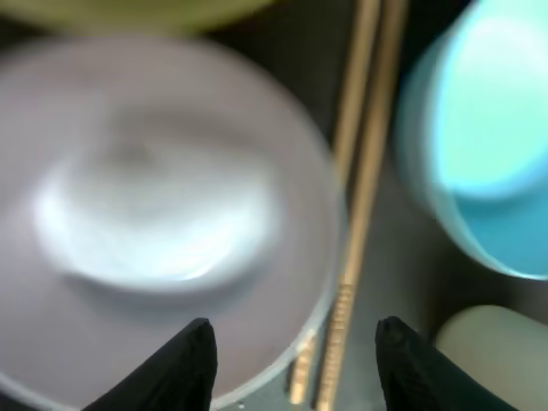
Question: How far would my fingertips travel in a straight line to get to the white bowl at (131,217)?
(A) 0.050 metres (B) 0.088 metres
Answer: B

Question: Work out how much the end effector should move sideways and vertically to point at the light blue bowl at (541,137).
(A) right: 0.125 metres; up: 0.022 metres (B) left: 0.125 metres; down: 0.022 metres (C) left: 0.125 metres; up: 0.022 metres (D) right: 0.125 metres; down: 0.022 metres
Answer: A

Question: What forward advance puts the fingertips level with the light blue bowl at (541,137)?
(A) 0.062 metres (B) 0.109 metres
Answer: B

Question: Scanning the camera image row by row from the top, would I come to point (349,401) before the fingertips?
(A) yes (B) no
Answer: B

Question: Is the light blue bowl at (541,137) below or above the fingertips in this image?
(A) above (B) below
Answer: A

